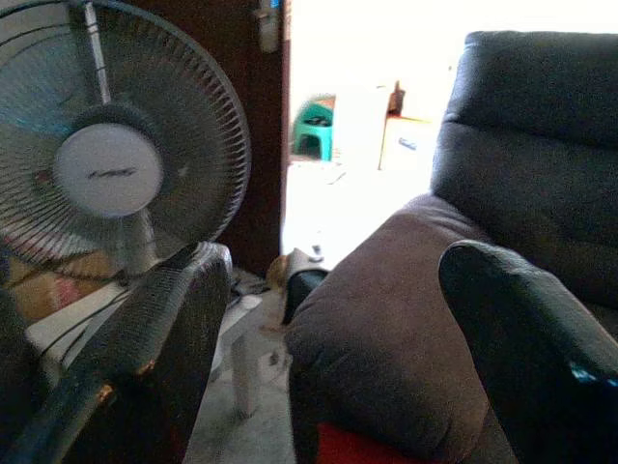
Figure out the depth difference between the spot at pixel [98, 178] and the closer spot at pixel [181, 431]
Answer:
~35.4 centimeters
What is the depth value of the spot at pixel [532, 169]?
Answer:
~82.4 centimeters
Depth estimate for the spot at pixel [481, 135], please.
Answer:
~86.7 centimeters
